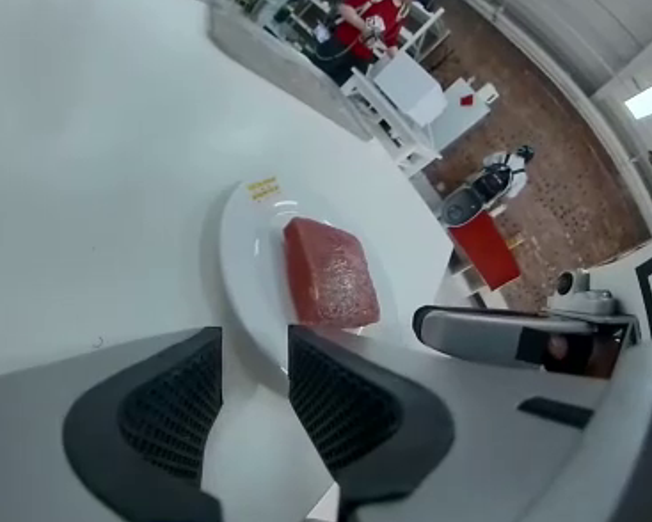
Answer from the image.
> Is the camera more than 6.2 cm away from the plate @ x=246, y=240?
yep
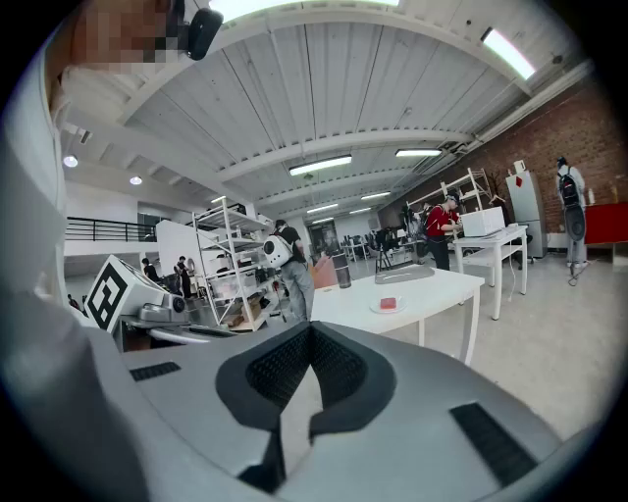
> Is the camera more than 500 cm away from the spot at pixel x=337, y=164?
nope
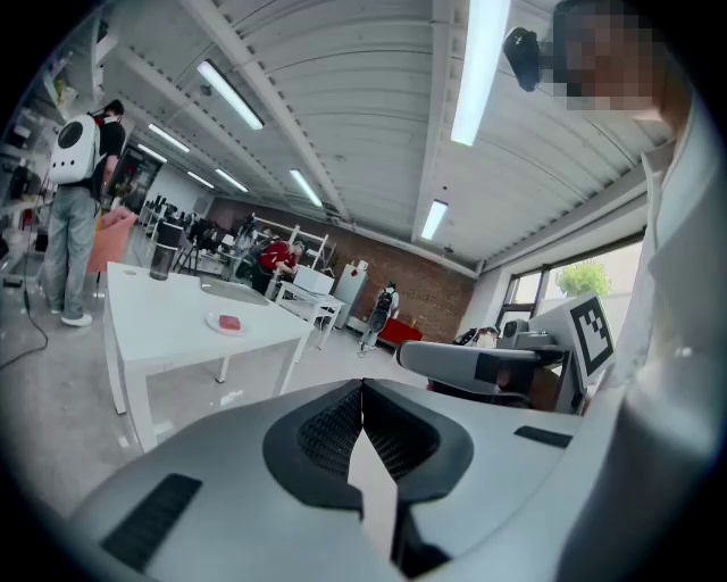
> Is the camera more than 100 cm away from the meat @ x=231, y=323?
nope
